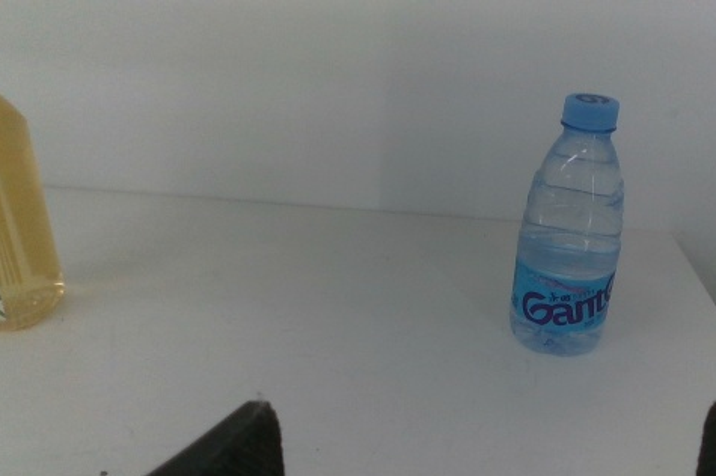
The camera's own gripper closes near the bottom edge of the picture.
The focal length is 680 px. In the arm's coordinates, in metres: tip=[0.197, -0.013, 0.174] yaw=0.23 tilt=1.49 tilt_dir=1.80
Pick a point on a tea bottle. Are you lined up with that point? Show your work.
Tea bottle: pixel (5, 226)
Going straight down, the gripper lands: below the image
Offset right in the image ~ -0.264 m
Offset up in the image ~ 0.275 m
Image right, in the arm's axes = (cos(yaw), sin(yaw)) = (cos(0.23), sin(0.23)) = (0.974, 0.228)
Image up, in the arm's axes = (-sin(yaw), cos(yaw)) = (-0.228, 0.974)
Move = offset right * image right + offset up * image up = -0.264 * (0.974, 0.228) + 0.275 * (-0.228, 0.974) = (-0.320, 0.208) m
Target = tip + move = (0.197, -0.013) + (-0.320, 0.208) = (-0.123, 0.195) m
Distance to move = sqrt((-0.320)**2 + 0.208**2) = 0.382 m
Lined up (within 0.02 m)? 0.382 >= 0.02, so no
